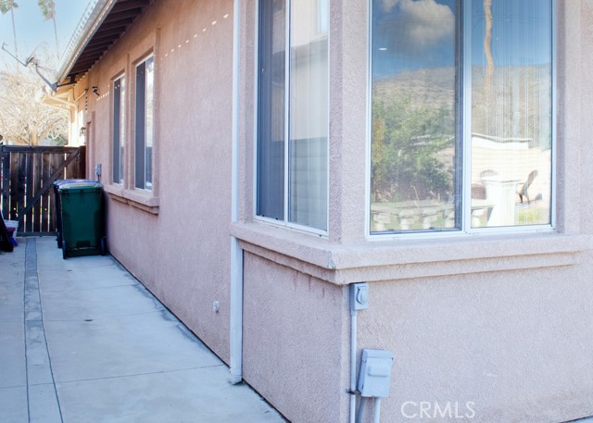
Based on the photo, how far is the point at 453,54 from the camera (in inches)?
158

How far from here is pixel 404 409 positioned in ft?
12.5

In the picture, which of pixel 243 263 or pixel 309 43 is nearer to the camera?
pixel 309 43

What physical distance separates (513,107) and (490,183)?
0.51 metres

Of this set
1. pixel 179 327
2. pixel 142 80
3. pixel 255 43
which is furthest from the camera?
pixel 142 80

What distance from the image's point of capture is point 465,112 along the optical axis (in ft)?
13.2

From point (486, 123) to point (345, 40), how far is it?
109cm

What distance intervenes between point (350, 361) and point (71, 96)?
1760cm

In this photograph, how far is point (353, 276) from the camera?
11.8 ft

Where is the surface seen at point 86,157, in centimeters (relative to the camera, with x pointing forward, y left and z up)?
(1509, 463, 119)

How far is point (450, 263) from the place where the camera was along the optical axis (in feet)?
12.7

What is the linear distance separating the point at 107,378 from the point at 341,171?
273 cm

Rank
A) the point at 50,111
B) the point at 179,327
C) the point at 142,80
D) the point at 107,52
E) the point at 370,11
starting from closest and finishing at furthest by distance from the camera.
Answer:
the point at 370,11 < the point at 179,327 < the point at 142,80 < the point at 107,52 < the point at 50,111

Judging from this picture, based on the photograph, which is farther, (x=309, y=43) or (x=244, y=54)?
(x=244, y=54)

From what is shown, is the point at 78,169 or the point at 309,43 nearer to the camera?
the point at 309,43

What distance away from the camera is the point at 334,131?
145 inches

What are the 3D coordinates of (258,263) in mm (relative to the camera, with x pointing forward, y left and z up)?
(4848, 266, -368)

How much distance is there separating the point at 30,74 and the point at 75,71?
2594 centimetres

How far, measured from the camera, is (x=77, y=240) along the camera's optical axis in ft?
37.4

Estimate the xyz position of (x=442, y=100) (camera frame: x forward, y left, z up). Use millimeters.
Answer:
(4000, -853, 650)

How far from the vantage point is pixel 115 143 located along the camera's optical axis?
1158 centimetres

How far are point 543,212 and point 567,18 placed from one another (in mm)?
1219

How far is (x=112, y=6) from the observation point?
8281 millimetres
